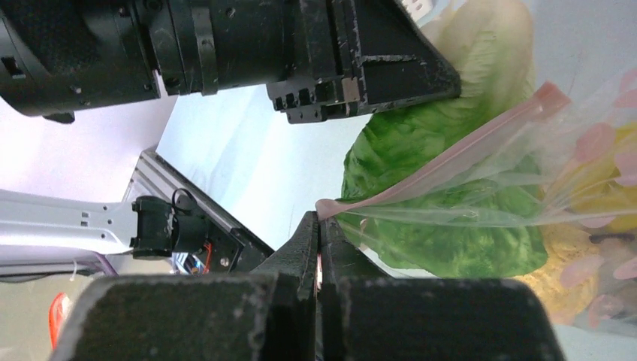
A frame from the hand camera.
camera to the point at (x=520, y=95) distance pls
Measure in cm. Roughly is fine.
About 18 cm.
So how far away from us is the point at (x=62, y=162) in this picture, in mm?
About 639 mm.
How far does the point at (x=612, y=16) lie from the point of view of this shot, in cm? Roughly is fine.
About 30 cm.
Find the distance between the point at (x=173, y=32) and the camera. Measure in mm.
About 115 mm.
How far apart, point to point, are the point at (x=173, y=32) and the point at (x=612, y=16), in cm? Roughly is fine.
About 39 cm.
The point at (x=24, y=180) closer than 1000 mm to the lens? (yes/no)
Yes.
